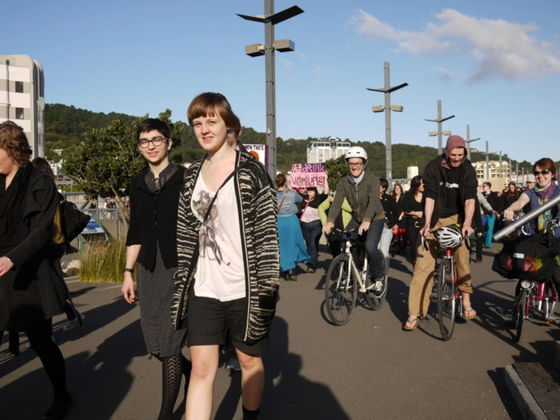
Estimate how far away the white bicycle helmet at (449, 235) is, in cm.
677.3
